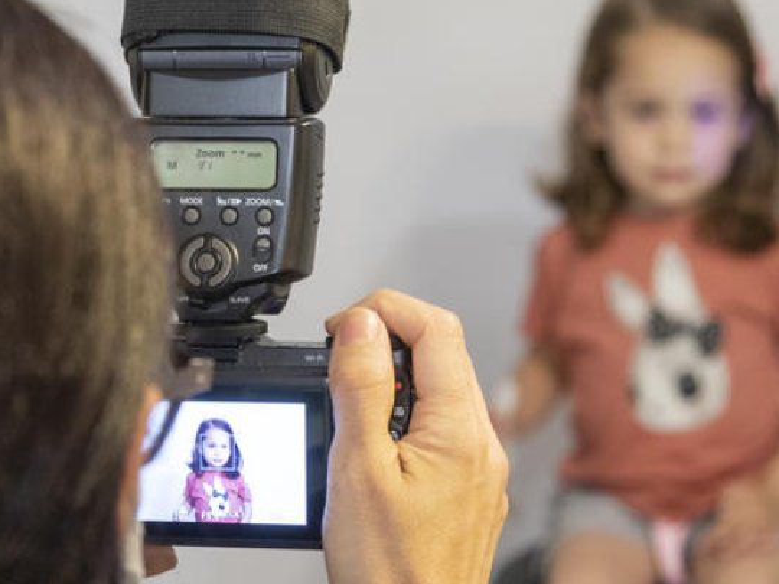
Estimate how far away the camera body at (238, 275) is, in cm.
84.2
